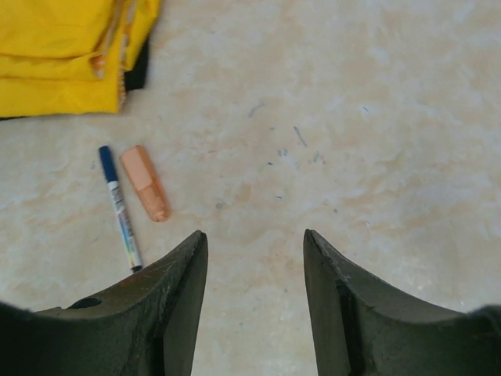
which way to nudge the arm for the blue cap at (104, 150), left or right Left.
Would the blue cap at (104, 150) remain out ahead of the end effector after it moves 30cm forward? Nope.
